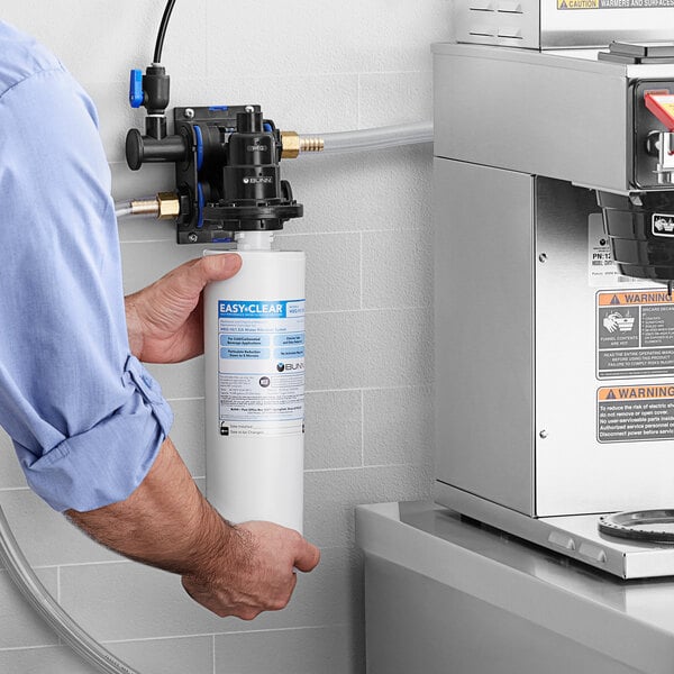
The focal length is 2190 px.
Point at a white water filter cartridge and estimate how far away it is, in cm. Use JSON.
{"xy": [255, 389], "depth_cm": 187.3}
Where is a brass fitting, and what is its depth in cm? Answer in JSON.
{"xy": [157, 206], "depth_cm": 199.5}
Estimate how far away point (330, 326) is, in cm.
209.9
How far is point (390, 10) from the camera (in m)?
2.08
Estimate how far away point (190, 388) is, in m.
2.06
